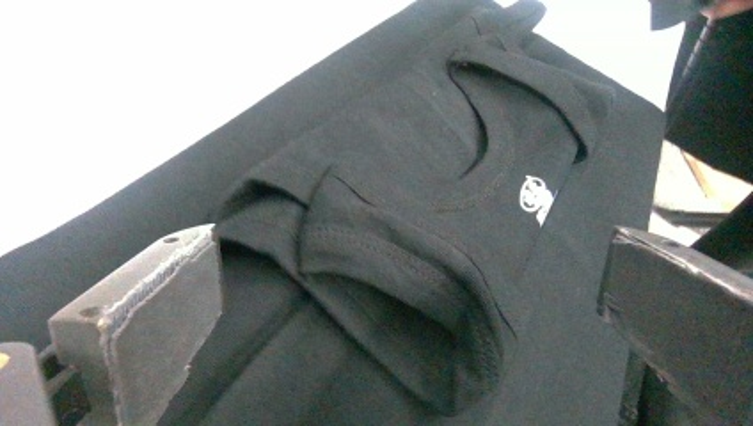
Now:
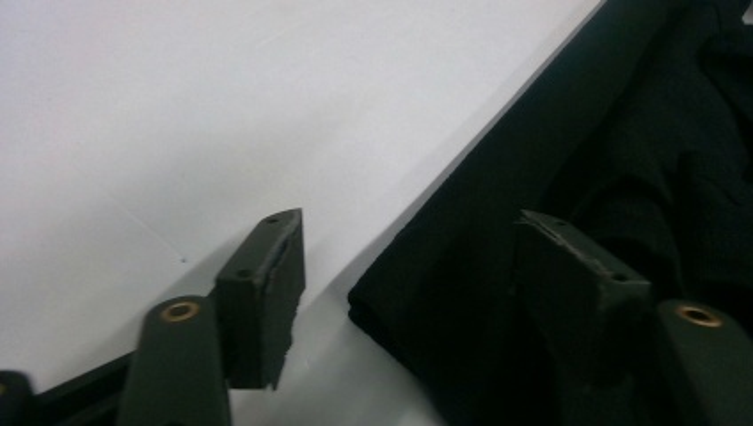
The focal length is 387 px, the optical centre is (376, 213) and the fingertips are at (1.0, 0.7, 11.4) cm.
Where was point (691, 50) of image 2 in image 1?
[438, 59]
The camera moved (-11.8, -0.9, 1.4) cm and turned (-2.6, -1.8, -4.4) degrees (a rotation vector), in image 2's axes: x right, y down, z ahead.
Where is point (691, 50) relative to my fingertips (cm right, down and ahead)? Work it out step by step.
Match in image 1: (438, 59)
Lens distortion: small
With the camera's turn undone = (438, 59) rotated by (2.6, 1.8, 4.4) degrees = (464, 43)
Shift in x = 464 - 691 = -227 px
Pixels from centre = 464 - 376 = 88 px
Depth = (focal length × move right - pixels from centre × move ahead) / shift = (387 × (-11.8) - 88 × 1.4) / (-227) = (-4566.6 - 123.2) / (-227) = -4689.8 / (-227) = 20.7 cm
Right of the camera ≈ 17.1 cm
Down from the camera ≈ -8.8 cm
From the fingertips = (right, down, depth) - fingertips = (17.1, -8.8, 20.7) - (1.0, 0.7, 11.4) = (16.1, -9.5, 9.3) cm
Between the fingers? no
